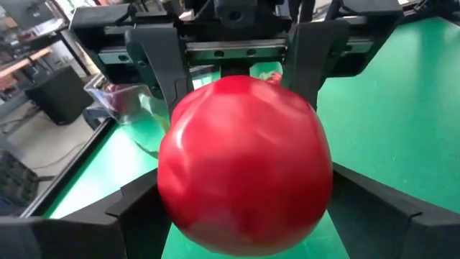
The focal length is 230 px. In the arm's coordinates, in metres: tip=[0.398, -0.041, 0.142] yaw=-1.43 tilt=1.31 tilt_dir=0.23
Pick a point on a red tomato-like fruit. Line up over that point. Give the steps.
Red tomato-like fruit: pixel (245, 165)
Spot straight below the gripper: (253, 172)
Offset right in the picture ≈ 0.004 m
Offset up in the picture ≈ -0.026 m (measured parallel to the ground, though from here the point appears above the landing spot)
Picture right, in the arm's axes = (cos(yaw), sin(yaw)) = (cos(-1.43), sin(-1.43)) = (0.140, -0.990)
Picture up, in the arm's axes = (-sin(yaw), cos(yaw)) = (0.990, 0.140)
Move = offset right · picture right + offset up · picture up = 0.004 · (0.140, -0.990) + (-0.026) · (0.990, 0.140) = (-0.025, -0.008) m
Goal = tip + move = (0.398, -0.041) + (-0.025, -0.008) = (0.373, -0.049) m
Length of the move = √((-0.025)² + (-0.008)²) = 0.026 m
Already lined up (within 0.02 m)? 0.026 ≥ 0.02, so no
